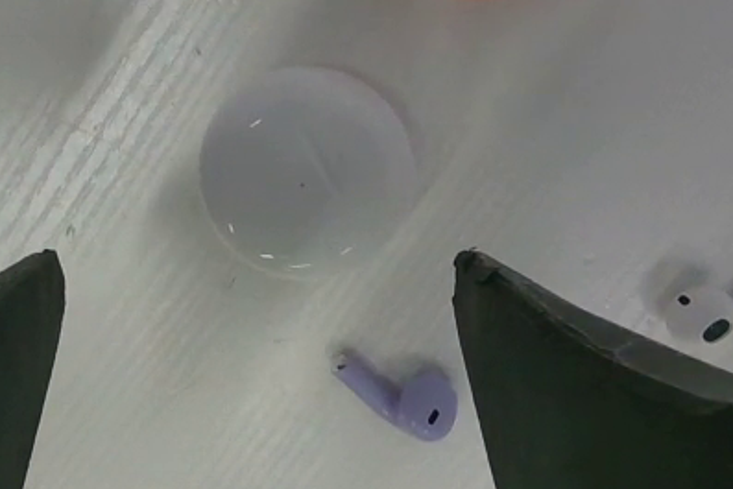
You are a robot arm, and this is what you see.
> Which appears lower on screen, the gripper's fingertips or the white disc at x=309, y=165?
the gripper's fingertips
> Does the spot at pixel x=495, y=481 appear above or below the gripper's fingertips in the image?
below
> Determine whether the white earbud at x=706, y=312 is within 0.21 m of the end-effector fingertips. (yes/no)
yes
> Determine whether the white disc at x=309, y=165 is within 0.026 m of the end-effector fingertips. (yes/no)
no
